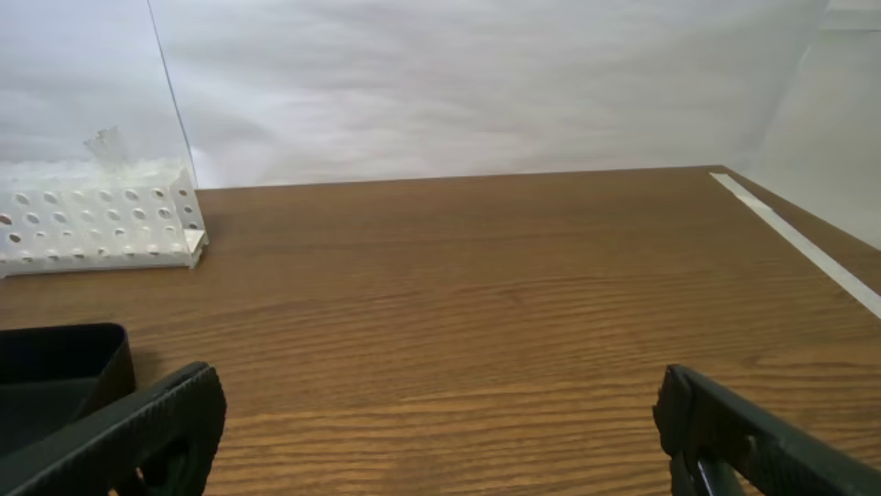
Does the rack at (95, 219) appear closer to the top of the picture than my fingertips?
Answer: Yes.
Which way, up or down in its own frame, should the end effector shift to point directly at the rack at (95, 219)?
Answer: Down.
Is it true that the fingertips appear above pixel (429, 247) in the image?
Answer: No.
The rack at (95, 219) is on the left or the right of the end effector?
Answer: Left.
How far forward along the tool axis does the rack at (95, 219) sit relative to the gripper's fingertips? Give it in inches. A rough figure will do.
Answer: 12 inches.
